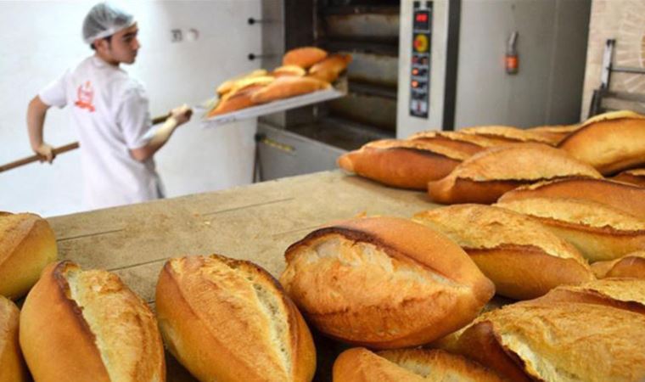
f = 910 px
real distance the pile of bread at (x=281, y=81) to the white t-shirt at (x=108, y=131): 0.66 meters
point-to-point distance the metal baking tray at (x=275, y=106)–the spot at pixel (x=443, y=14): 0.73 meters
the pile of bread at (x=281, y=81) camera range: 3.38 meters
